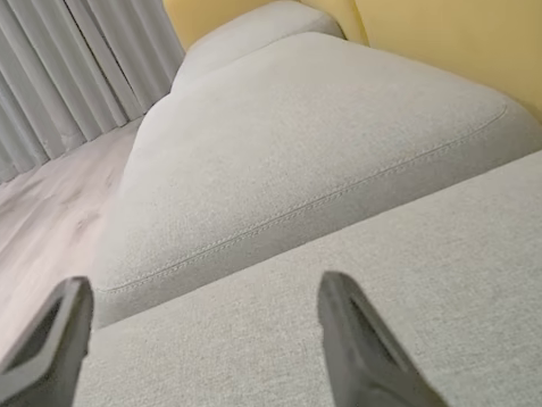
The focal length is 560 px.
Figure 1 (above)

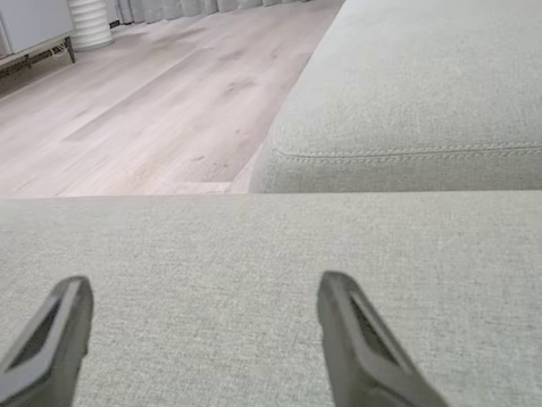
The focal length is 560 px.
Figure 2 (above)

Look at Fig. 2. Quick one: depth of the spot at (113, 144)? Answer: Its depth is about 169.7 cm.
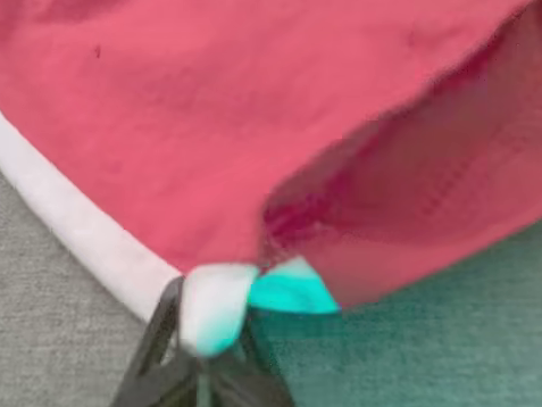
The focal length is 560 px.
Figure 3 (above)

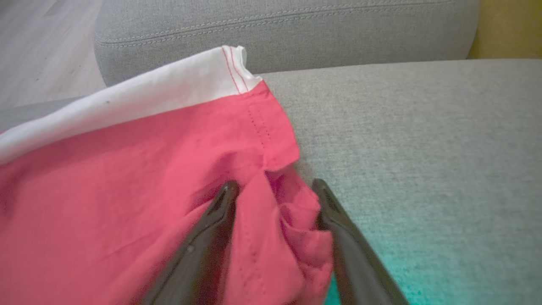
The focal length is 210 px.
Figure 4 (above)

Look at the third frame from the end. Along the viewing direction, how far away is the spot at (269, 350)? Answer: Depth: 23.0 cm.
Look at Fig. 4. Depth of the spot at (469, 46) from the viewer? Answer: Approximately 27.9 cm.
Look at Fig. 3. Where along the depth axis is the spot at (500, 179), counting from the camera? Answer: The spot at (500, 179) sits about 11.1 cm away.
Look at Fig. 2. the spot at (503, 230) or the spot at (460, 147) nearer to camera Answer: Pretty sure it's the spot at (503, 230).
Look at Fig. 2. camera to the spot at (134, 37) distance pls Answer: 340.1 cm.
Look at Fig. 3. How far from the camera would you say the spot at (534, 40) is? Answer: Estimated at 12.3 cm.
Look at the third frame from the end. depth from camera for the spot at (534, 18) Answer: About 73.7 cm from the camera.
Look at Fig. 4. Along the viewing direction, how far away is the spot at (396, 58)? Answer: It's roughly 28.4 cm from the lens.
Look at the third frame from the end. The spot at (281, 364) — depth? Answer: The depth is 22.1 cm.
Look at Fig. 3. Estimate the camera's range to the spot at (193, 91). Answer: Roughly 13.0 cm from the viewpoint.
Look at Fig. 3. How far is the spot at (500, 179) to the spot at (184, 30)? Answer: Estimated: 8.3 cm.
